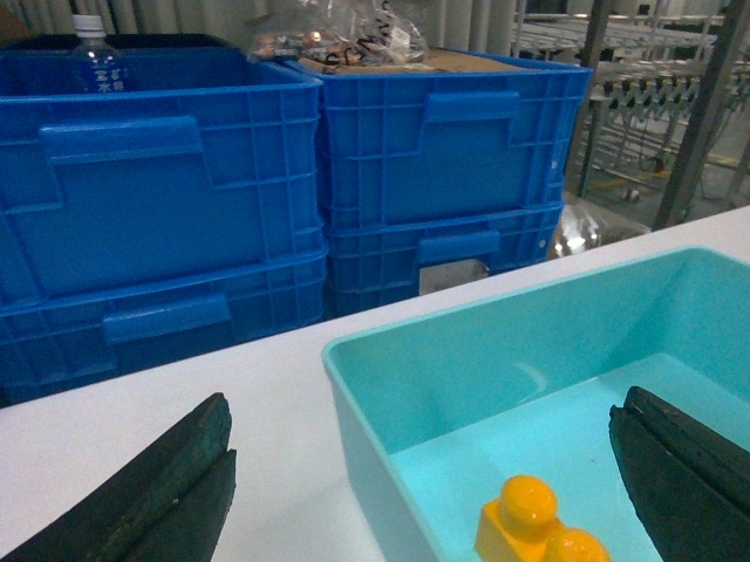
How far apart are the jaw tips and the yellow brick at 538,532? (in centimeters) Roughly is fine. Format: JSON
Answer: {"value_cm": 15}
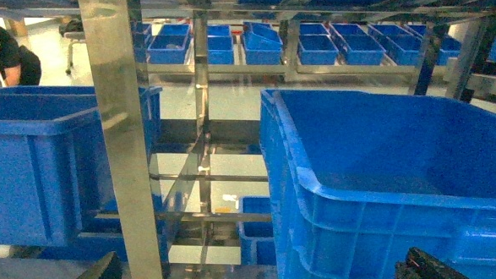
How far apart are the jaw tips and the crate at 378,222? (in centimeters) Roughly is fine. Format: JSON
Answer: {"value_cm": 17}
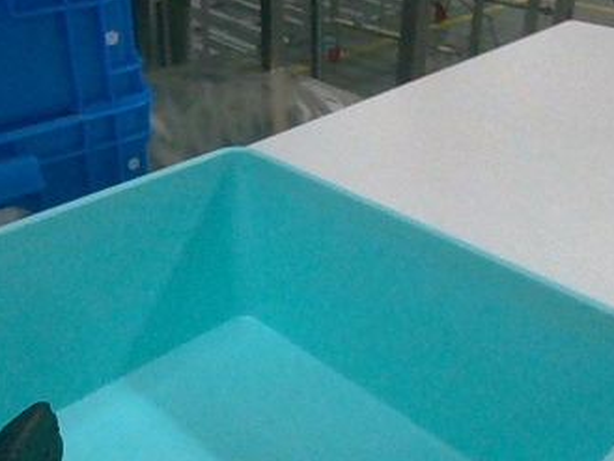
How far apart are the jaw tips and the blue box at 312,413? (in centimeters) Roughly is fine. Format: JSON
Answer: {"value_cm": 26}
